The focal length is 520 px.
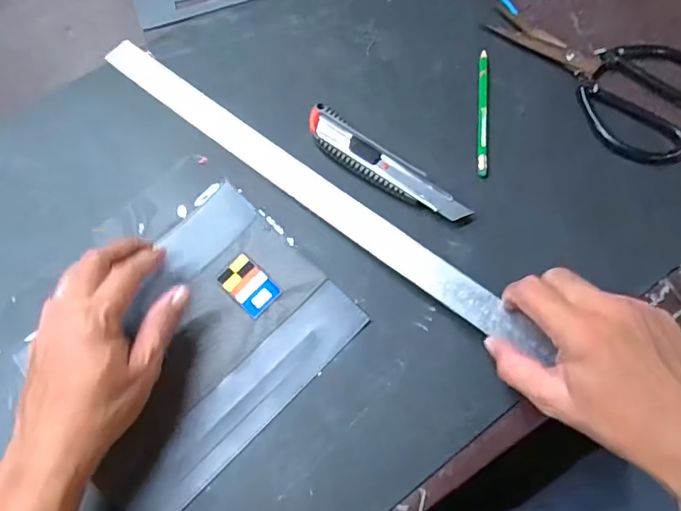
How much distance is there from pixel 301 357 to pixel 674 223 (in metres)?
0.330

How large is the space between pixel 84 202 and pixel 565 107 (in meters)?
0.442

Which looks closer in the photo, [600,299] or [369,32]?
[600,299]

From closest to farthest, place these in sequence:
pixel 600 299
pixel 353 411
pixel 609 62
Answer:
pixel 600 299
pixel 353 411
pixel 609 62

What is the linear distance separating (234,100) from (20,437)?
32.5 centimetres

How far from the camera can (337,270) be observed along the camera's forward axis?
16.40 inches

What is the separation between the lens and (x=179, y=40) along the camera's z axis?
52.4cm

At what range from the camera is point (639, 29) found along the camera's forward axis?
20.69 inches

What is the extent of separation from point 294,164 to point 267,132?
0.142 feet

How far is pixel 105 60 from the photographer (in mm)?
521

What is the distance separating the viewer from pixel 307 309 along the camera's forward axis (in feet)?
1.345

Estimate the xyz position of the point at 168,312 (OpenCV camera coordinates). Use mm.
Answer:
(-121, 40, 363)

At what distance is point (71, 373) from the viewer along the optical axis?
311 mm

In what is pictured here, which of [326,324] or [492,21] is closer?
[326,324]

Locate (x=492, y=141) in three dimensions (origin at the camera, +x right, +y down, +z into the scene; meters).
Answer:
(0.137, -0.103, 0.464)

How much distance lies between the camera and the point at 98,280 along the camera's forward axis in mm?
353

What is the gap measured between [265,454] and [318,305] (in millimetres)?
116

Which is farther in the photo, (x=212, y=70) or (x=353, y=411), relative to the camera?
(x=212, y=70)

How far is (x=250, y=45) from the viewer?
0.508 meters

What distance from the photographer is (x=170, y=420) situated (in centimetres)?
37.9

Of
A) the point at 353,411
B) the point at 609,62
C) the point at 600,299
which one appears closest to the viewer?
the point at 600,299

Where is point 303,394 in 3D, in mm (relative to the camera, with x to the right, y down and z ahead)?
(-27, 104, 387)

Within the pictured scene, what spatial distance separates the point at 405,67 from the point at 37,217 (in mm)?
362
